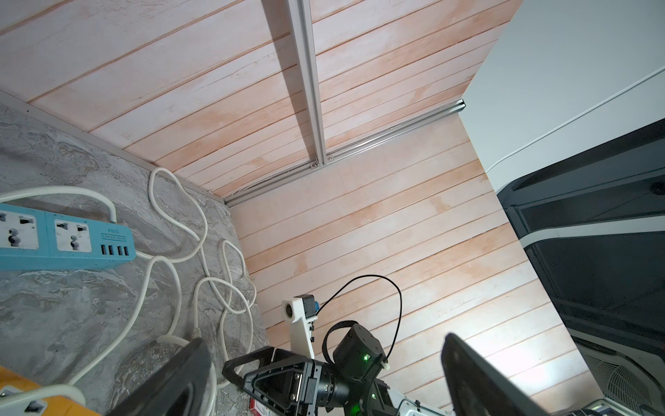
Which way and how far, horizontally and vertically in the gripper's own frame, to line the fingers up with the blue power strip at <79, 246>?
27.7 cm to the left; 6.1 cm down
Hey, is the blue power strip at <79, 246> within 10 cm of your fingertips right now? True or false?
false
